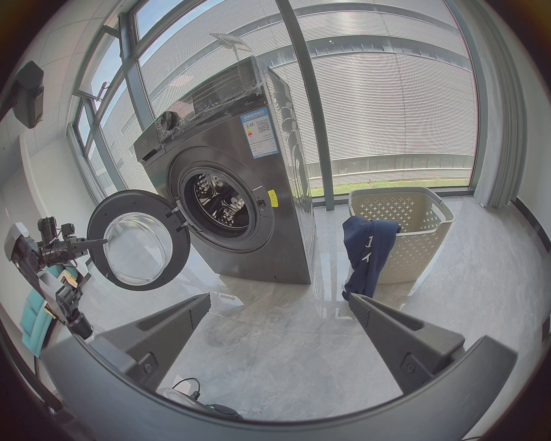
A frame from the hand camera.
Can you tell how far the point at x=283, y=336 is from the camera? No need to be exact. ~0.50 m.
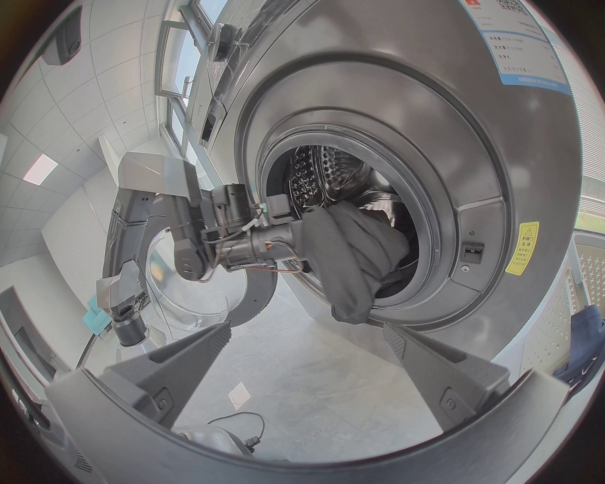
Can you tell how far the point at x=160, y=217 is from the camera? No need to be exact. ~0.31 m.
